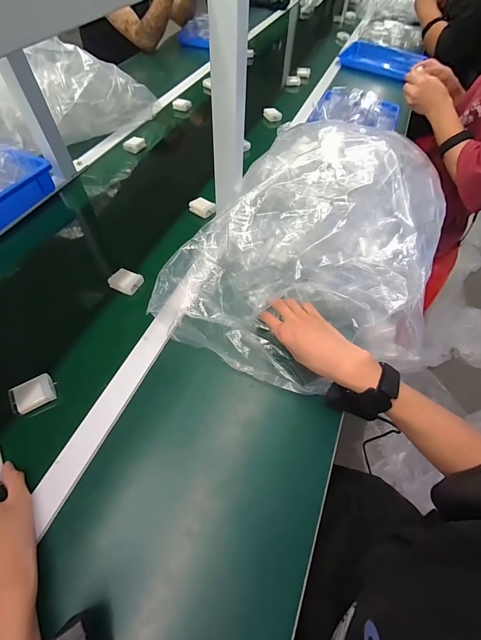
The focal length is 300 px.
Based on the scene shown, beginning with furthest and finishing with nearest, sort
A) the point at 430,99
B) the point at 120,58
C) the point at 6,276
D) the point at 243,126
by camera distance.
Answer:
the point at 120,58 → the point at 430,99 → the point at 6,276 → the point at 243,126

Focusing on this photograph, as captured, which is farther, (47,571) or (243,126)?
(243,126)

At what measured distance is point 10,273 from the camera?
66.1 centimetres

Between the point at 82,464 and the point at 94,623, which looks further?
the point at 82,464

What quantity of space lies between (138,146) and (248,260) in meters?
0.56

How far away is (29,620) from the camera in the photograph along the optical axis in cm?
28.5

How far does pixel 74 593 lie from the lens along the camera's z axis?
337 mm

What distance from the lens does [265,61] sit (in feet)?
6.38

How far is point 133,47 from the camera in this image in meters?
1.17

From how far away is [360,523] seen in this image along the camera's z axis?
1.311 ft

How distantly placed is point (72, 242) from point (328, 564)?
38.28 inches

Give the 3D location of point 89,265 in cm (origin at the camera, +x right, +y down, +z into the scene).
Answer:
(-48.7, -17.6, 96.5)

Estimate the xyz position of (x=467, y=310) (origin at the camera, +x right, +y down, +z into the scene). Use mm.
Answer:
(1049, -45, 1379)

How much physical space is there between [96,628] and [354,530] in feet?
1.02

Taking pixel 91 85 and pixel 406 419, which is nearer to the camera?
pixel 406 419

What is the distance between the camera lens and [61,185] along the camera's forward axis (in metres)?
0.71

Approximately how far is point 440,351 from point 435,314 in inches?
8.82

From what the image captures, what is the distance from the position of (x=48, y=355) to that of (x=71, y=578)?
0.53 m

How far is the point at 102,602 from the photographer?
313 mm

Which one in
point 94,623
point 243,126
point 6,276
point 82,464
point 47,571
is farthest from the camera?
point 6,276

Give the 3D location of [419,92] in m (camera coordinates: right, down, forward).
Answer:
(0.429, -0.545, 0.716)

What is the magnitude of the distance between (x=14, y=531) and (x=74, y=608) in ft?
0.36

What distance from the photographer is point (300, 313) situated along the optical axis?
455 mm
